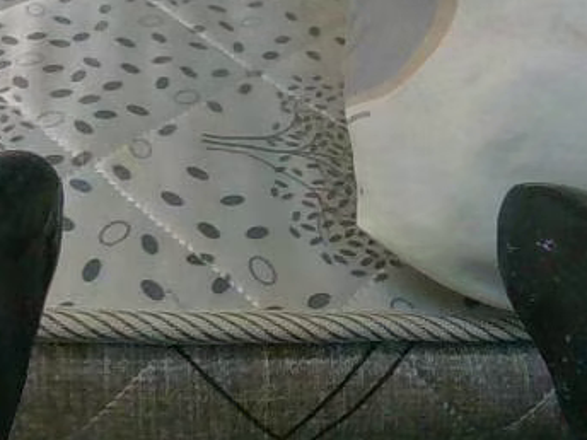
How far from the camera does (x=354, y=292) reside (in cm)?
23.6

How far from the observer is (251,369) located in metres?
0.22

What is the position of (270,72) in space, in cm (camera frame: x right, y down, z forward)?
(-1.0, -6.6, 31.0)

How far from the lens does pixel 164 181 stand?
249 mm

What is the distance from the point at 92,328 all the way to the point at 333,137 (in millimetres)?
132

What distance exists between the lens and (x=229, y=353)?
0.22m

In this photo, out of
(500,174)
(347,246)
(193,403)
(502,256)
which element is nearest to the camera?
(502,256)

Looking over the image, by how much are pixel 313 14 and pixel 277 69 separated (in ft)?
0.18

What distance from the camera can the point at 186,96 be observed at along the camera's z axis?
0.933 feet

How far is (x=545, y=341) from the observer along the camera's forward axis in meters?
0.09

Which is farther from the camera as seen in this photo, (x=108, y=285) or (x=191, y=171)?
(x=191, y=171)

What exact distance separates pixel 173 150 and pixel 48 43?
0.270 feet

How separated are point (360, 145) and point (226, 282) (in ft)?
0.21

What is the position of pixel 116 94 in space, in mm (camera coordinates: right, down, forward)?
(-71, -50, 275)

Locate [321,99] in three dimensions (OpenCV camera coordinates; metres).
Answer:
(0.012, -0.053, 0.305)

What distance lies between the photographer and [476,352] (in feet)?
0.76

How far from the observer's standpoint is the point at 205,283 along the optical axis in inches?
8.86

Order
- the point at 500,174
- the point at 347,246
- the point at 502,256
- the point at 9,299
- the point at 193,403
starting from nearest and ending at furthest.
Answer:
the point at 9,299 → the point at 502,256 → the point at 500,174 → the point at 193,403 → the point at 347,246

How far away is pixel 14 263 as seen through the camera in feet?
0.27

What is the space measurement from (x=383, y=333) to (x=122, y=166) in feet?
0.35

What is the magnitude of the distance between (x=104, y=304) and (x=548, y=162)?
132 millimetres

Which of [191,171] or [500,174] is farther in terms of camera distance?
[191,171]

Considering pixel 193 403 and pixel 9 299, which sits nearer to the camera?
pixel 9 299
